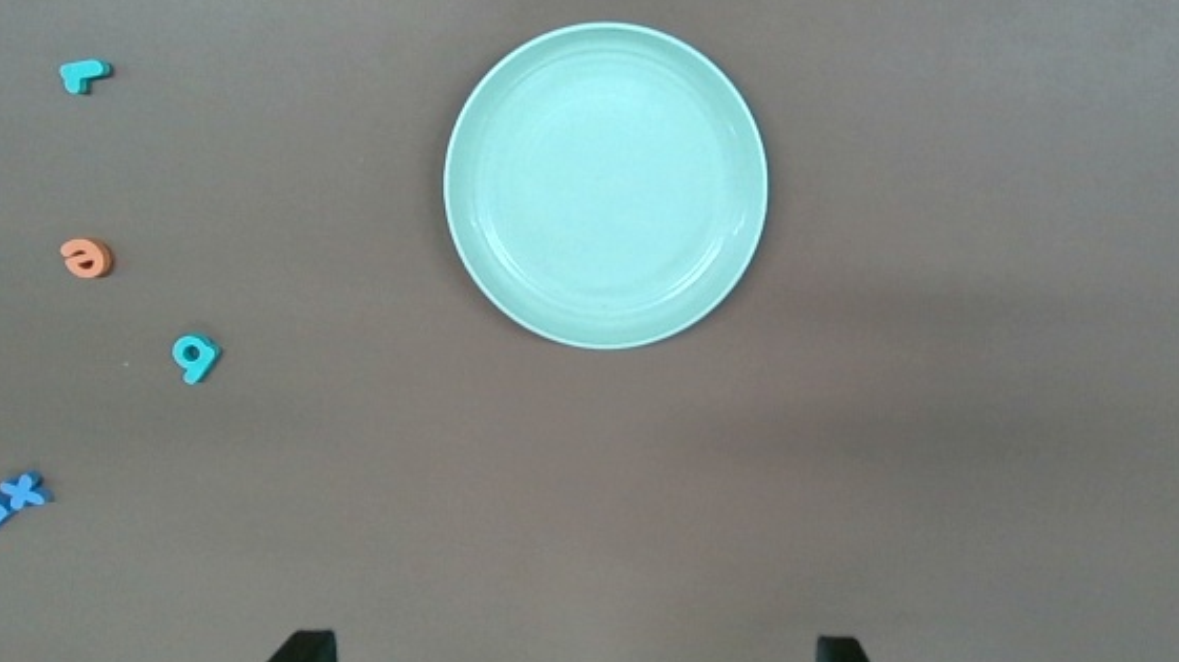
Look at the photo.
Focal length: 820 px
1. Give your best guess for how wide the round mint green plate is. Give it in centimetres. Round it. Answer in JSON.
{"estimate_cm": 20}
